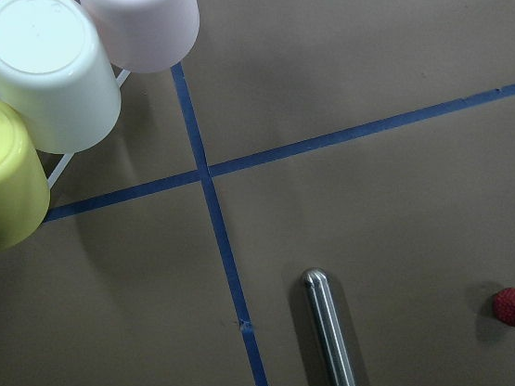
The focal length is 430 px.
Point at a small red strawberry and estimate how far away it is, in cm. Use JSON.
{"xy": [509, 306], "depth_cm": 34.8}
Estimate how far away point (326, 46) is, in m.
0.370
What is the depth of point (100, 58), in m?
0.231
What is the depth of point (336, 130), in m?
0.369
